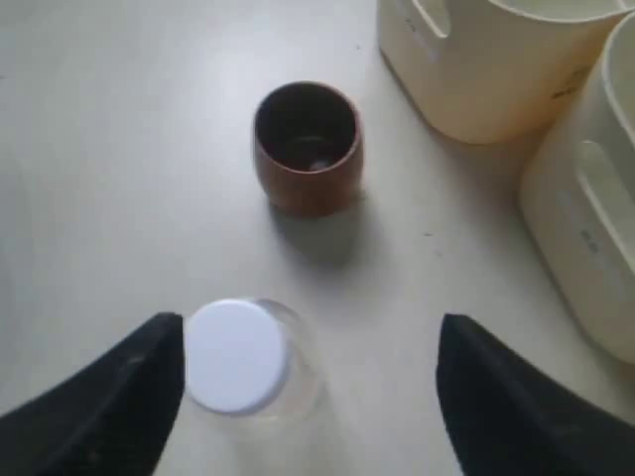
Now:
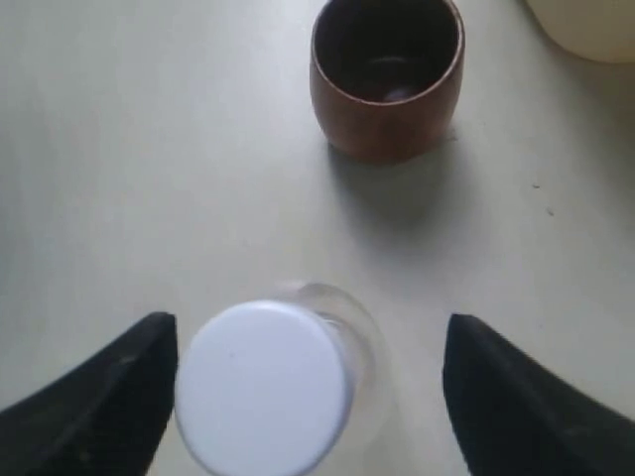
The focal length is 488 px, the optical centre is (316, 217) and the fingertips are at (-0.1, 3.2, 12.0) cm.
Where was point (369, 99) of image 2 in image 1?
[297, 169]
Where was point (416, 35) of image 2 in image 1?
[329, 122]
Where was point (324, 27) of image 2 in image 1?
[263, 115]
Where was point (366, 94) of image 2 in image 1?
[295, 165]
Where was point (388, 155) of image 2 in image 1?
[314, 211]
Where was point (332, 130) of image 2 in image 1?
[272, 192]
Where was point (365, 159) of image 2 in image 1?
[298, 214]
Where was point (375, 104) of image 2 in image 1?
[301, 173]
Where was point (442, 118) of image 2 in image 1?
[351, 183]
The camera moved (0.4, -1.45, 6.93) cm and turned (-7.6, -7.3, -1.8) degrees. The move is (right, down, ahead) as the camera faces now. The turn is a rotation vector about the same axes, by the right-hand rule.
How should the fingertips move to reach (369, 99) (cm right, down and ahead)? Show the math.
In image 1: (297, 169)
Lens distortion: small
With the camera's turn undone = (297, 169) rotated by (7.6, 7.3, 1.8) degrees = (362, 102)
Disparity in x = 362 − 369 = -7 px, too small to triangulate
Depth ≈ 27.9 cm
Right of the camera = (x − centre x) × depth / focal length = (369 − 316) × 27.9 / 488 = 3.0 cm
Down from the camera = (y − centre y) × depth / focal length = (99 − 217) × 27.9 / 488 = -6.7 cm
From the fingertips = (right, down, depth) − fingertips = (3.0, -6.7, 27.9) − (-0.1, 3.2, 12.0) = (3.1, -9.9, 15.9) cm
Would the fingertips close on that exact spot? no
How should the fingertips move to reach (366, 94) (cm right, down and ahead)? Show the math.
In image 1: (295, 165)
Lens distortion: small
With the camera's turn undone = (295, 165) rotated by (7.6, 7.3, 1.8) degrees = (360, 98)
Disparity in x = 360 − 366 = -6 px, too small to triangulate
Depth ≈ 27.9 cm
Right of the camera = (x − centre x) × depth / focal length = (366 − 316) × 27.9 / 488 = 2.9 cm
Down from the camera = (y − centre y) × depth / focal length = (94 − 217) × 27.9 / 488 = -7.0 cm
From the fingertips = (right, down, depth) − fingertips = (2.9, -7.0, 27.9) − (-0.1, 3.2, 12.0) = (3.0, -10.2, 15.9) cm
Would the fingertips close on that exact spot? no
